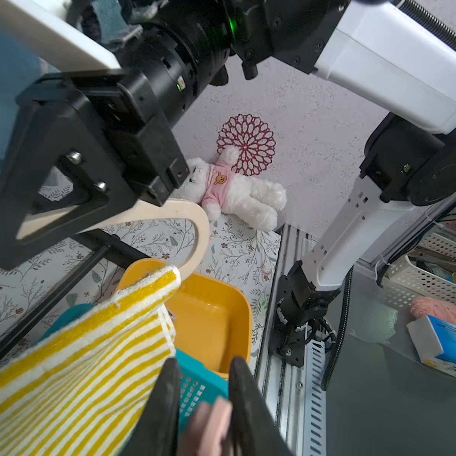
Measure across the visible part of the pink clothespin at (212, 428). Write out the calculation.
True size ~ 1.1 cm
Opposite edges: (188, 424), (228, 432)
Size in the image = sqrt((228 - 188)**2 + (432 - 424)**2) = 41 px
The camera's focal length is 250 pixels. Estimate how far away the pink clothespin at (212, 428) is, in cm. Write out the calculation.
Depth = focal length * true size / size in the image = 250 * 1.1 / 41 = 6.7 cm
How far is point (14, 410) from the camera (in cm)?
15.9
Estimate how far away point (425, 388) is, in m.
0.549
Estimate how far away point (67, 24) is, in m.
0.117
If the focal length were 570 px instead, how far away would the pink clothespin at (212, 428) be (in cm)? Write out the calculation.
Depth = focal length * true size / size in the image = 570 * 1.1 / 41 = 15.3 cm
